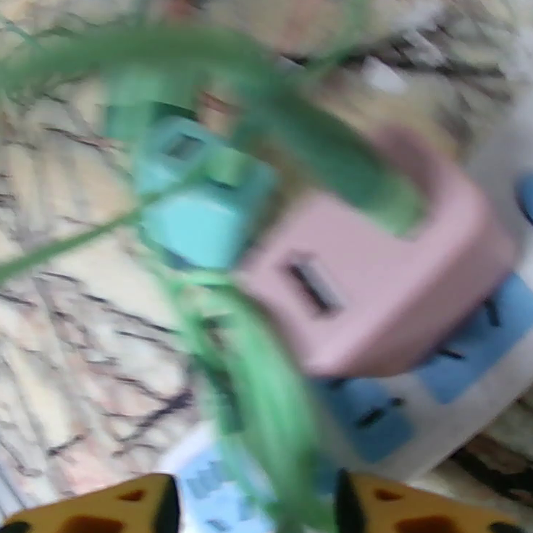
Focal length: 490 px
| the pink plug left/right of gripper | right |
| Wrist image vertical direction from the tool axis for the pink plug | up |
